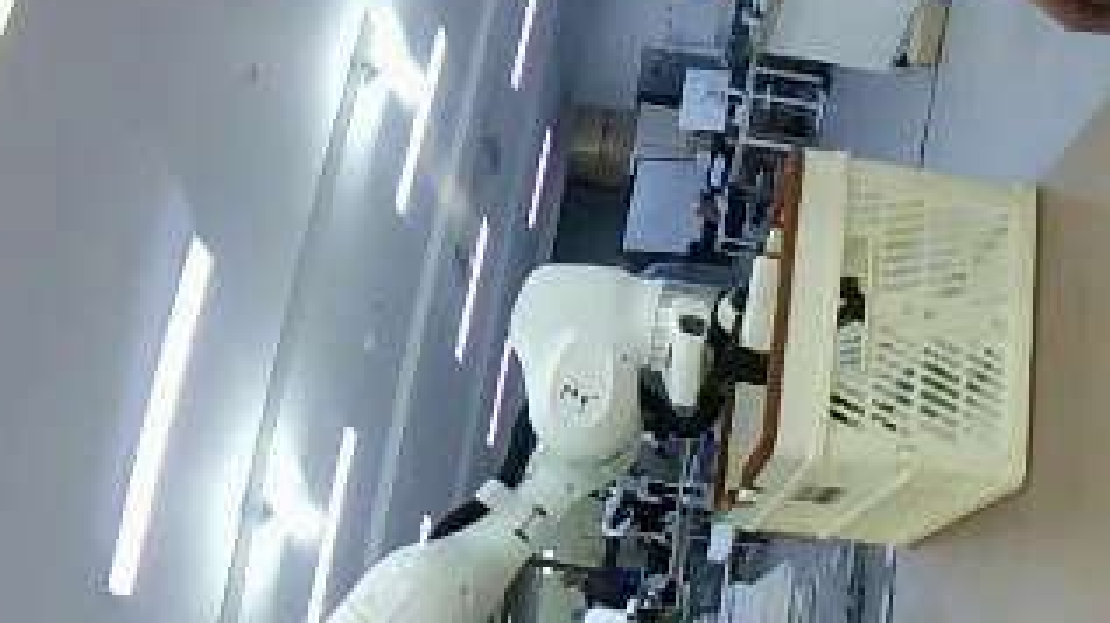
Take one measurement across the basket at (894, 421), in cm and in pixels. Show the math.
Physical span ~ 19.5 cm
Opposite edges: (779, 338), (1027, 382)
Span in the image = sqrt((1027 - 779)**2 + (382 - 338)**2) = 252 px
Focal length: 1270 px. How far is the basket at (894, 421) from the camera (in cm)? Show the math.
Distance from the camera = focal length * physical span / span in the image = 1270 * 19.5 / 252 = 98.3 cm
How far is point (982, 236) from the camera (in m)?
0.959
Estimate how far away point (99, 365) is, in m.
3.144
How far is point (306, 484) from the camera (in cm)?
462.6
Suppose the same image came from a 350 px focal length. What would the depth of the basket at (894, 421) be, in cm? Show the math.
Distance from the camera = focal length * physical span / span in the image = 350 * 19.5 / 252 = 27.1 cm
